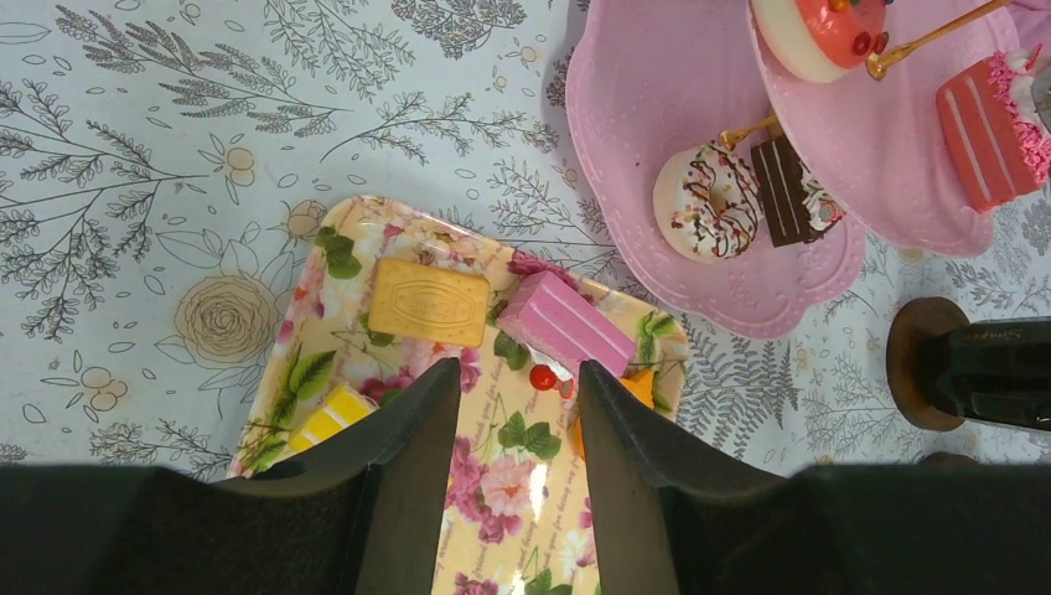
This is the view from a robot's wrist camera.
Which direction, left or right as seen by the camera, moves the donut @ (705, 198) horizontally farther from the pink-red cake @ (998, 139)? left
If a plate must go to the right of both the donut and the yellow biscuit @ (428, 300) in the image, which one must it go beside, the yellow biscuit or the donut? the donut
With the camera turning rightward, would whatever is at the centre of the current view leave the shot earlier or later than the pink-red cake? earlier
